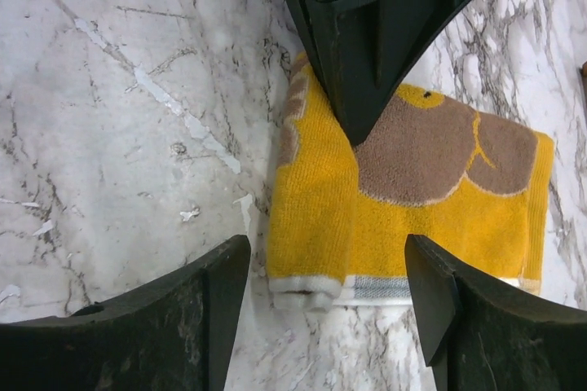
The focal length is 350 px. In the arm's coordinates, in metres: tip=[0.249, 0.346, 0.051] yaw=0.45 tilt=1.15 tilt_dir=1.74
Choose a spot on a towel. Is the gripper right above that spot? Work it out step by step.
Towel: pixel (443, 177)
Going straight down, the gripper lands at: (323, 242)
Offset right in the picture ≈ 0.095 m
Offset up in the picture ≈ 0.044 m
Picture right, in the arm's axes = (cos(yaw), sin(yaw)) = (cos(0.45), sin(0.45)) = (0.900, 0.435)
Picture up, in the arm's axes = (-sin(yaw), cos(yaw)) = (-0.435, 0.900)
Move = offset right * picture right + offset up * picture up = 0.095 * (0.900, 0.435) + 0.044 * (-0.435, 0.900) = (0.066, 0.081) m
Goal = tip + move = (0.249, 0.346) + (0.066, 0.081) = (0.315, 0.427) m
Distance to move = sqrt(0.066^2 + 0.081^2) = 0.104 m
Lined up (within 0.02 m)? 0.104 >= 0.02, so no
